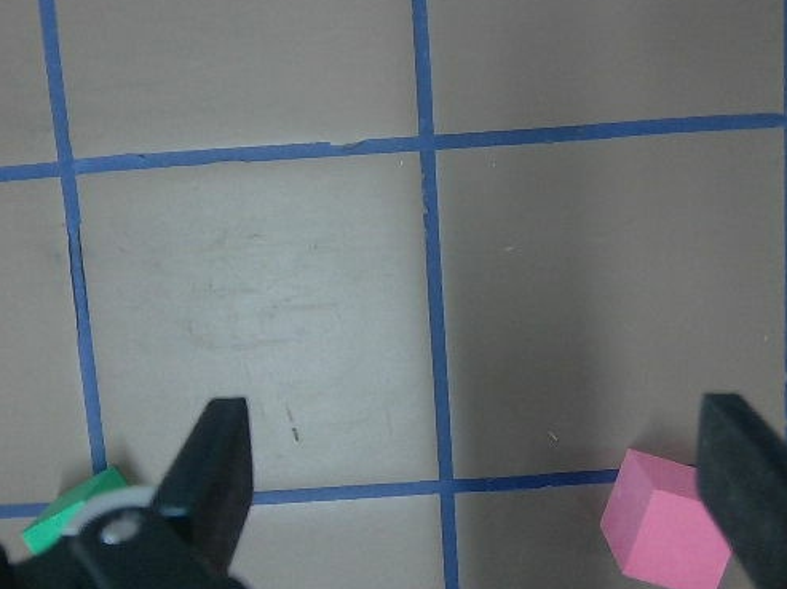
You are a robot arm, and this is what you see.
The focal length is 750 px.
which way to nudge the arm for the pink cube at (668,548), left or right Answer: The pink cube at (668,548)? right.
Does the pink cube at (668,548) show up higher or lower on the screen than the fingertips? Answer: In the photo, the pink cube at (668,548) appears lower than the fingertips.
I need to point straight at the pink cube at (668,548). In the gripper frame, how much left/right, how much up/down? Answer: The gripper should go 134 mm right and 213 mm down.
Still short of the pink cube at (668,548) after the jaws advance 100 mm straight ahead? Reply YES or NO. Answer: YES
